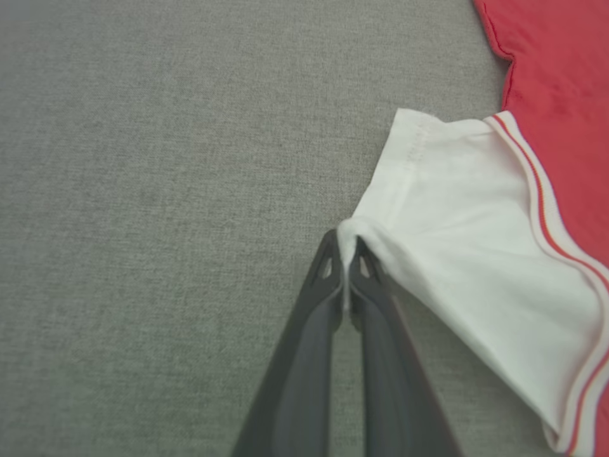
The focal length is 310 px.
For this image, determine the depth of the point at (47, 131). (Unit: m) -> Approximately 0.153 metres.
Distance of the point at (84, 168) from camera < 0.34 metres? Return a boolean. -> True
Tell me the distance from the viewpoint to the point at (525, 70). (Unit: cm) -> Depth: 17.2 centimetres.
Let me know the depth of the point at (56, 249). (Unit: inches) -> Around 5.1 inches.
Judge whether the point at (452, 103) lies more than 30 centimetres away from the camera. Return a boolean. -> False
